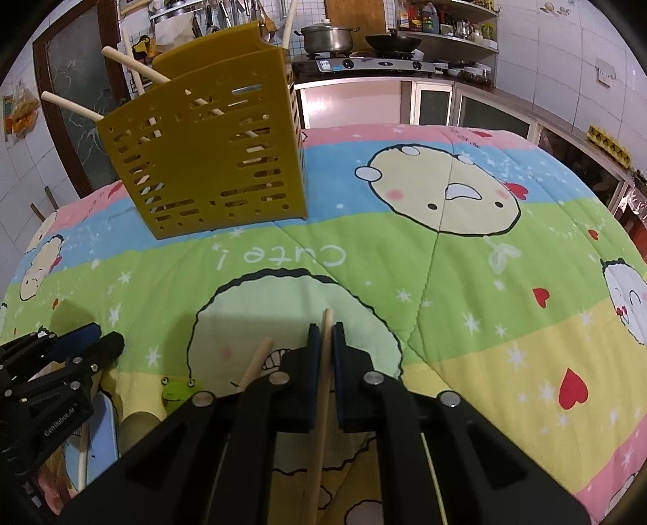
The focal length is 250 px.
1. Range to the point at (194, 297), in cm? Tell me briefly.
The point at (194, 297) sits 14.6 centimeters from the camera.
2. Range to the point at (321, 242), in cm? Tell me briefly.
The point at (321, 242) sits 17.0 centimeters from the camera.
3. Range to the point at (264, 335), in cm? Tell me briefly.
The point at (264, 335) sits 12.6 centimeters from the camera.
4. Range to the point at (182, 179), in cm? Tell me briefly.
The point at (182, 179) sits 15.8 centimeters from the camera.
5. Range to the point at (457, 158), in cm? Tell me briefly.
The point at (457, 158) sits 22.5 centimeters from the camera.
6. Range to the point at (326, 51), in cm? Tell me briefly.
The point at (326, 51) sits 85.1 centimeters from the camera.
